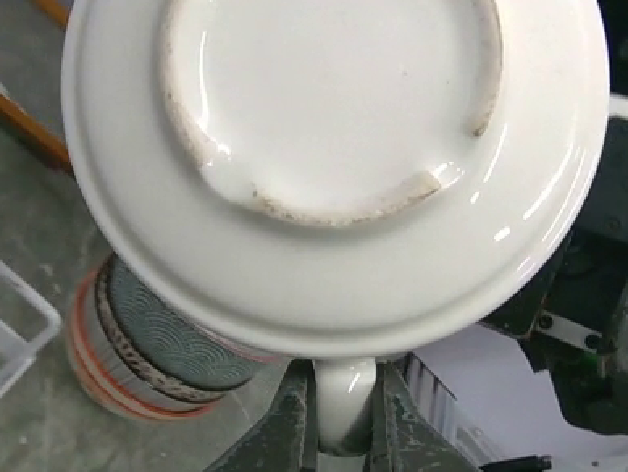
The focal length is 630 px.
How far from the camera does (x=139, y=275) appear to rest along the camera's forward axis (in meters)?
0.123

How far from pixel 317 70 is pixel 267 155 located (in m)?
0.017

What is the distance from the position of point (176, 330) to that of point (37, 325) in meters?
0.139

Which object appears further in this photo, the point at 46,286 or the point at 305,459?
the point at 46,286

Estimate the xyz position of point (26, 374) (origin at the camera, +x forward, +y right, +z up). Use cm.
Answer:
(39.3, -17.6, -8.5)

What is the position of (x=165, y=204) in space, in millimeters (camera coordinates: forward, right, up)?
(117, -26, 5)

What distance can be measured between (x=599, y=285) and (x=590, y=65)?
0.150 metres

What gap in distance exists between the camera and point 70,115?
4.89 inches

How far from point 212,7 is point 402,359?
721mm

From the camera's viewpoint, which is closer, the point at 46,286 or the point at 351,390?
the point at 351,390

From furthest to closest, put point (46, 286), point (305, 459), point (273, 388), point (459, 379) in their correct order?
point (459, 379)
point (273, 388)
point (46, 286)
point (305, 459)

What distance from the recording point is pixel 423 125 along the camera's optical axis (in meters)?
0.107

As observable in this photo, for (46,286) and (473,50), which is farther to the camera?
(46,286)

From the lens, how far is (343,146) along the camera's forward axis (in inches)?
4.25

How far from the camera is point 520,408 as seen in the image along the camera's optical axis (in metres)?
0.802

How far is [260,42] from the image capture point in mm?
111

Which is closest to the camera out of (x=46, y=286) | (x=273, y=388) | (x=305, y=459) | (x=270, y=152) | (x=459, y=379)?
(x=305, y=459)

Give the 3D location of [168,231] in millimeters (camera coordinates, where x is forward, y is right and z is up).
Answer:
(117, -26, 1)

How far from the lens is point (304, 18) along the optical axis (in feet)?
0.363

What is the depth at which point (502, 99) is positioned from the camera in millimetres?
107

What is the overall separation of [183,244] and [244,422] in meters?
0.416

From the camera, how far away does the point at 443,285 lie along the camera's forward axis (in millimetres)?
110

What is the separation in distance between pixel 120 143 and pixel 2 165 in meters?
0.414
